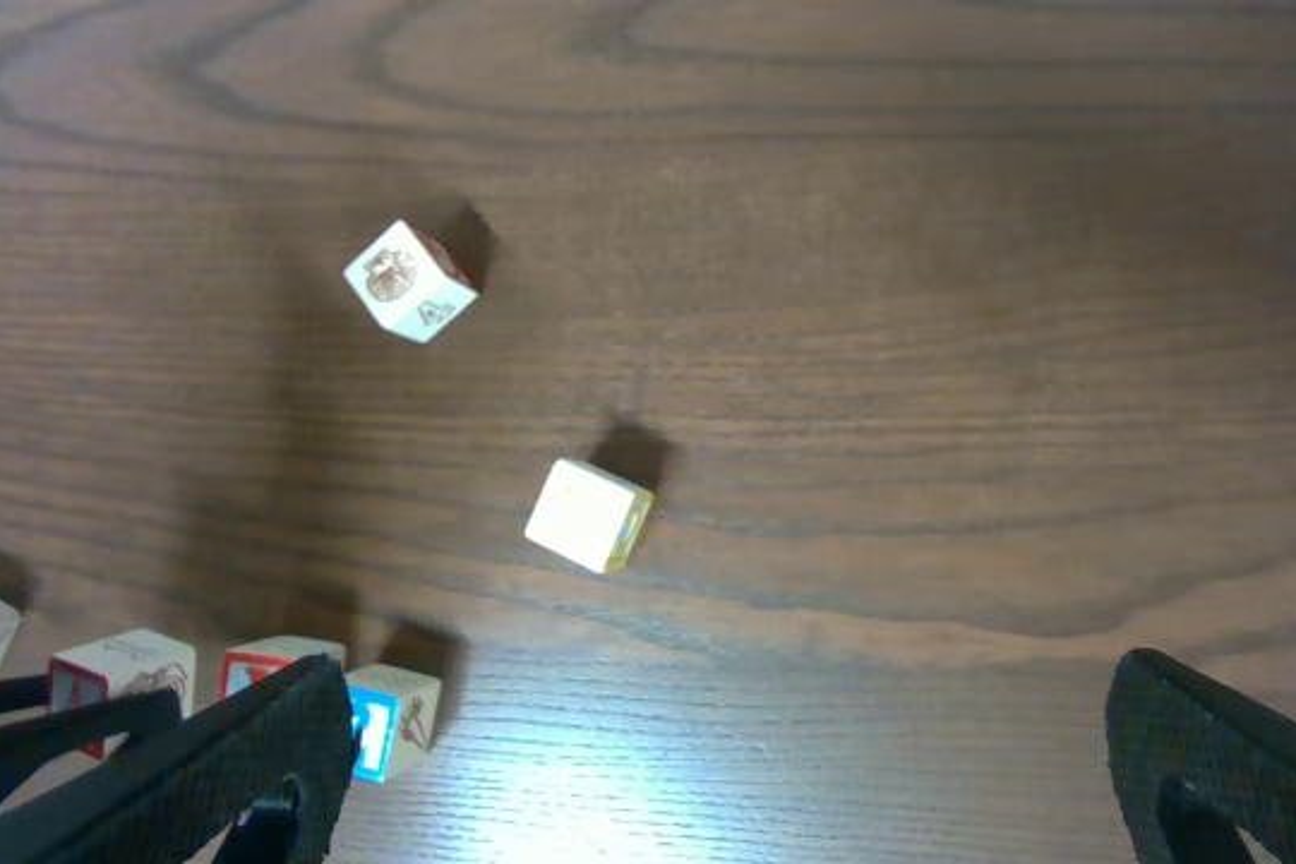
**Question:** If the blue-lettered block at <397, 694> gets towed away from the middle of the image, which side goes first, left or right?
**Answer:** left

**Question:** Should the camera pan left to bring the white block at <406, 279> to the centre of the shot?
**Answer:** yes

